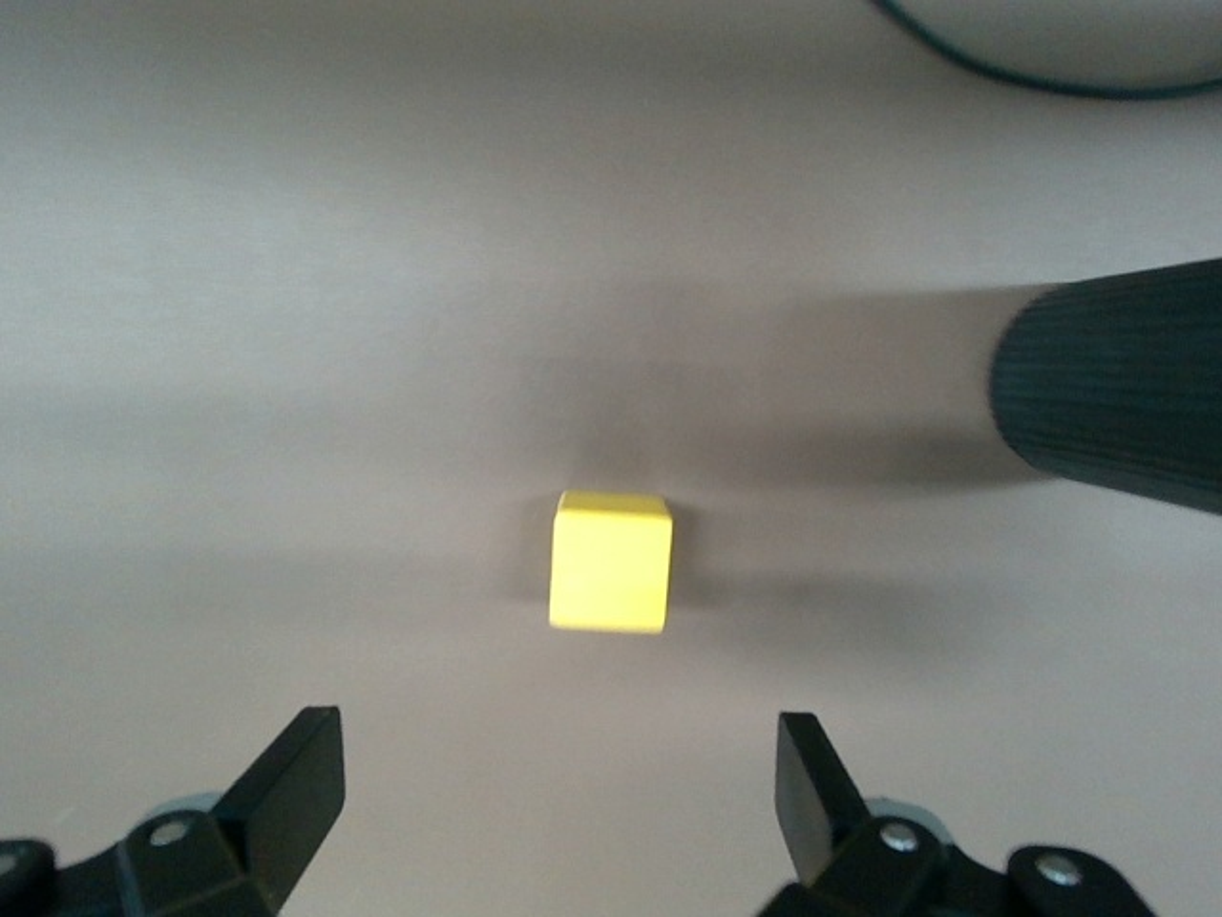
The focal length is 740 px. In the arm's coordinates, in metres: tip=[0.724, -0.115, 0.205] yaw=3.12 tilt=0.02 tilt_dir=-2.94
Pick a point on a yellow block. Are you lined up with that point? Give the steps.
Yellow block: pixel (613, 535)
Where the gripper would land: (580, 565)
Error right in the picture ≈ 0.014 m
Error up in the picture ≈ 0.012 m
Picture right, in the arm's axes = (cos(yaw), sin(yaw)) = (cos(3.12), sin(3.12)) = (-1.000, 0.022)
Picture up, in the arm's axes = (-sin(yaw), cos(yaw)) = (-0.022, -1.000)
Move = error right × picture right + error up × picture up = 0.014 × (-1.000, 0.022) + 0.012 × (-0.022, -1.000) = (-0.014, -0.012) m
Goal = tip + move = (0.724, -0.115) + (-0.014, -0.012) = (0.710, -0.127) m
Length of the move = √((-0.014)² + (-0.012)²) = 0.018 m
Lined up (within 0.02 m)? 0.018 < 0.02, so yes
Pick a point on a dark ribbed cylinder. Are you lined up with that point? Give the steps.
Dark ribbed cylinder: pixel (1104, 386)
Where the gripper would land: (580, 565)
Error right in the picture ≈ 0.196 m
Error up in the picture ≈ 0.073 m
Picture right, in the arm's axes = (cos(yaw), sin(yaw)) = (cos(3.12), sin(3.12)) = (-1.000, 0.022)
Picture up, in the arm's axes = (-sin(yaw), cos(yaw)) = (-0.022, -1.000)
Move = error right × picture right + error up × picture up = 0.196 × (-1.000, 0.022) + 0.073 × (-0.022, -1.000) = (-0.198, -0.069) m
Goal = tip + move = (0.724, -0.115) + (-0.198, -0.069) = (0.526, -0.184) m
Length of the move = √((-0.198)² + (-0.069)²) = 0.210 m
Lined up (within 0.02 m)? 0.210 ≥ 0.02, so no
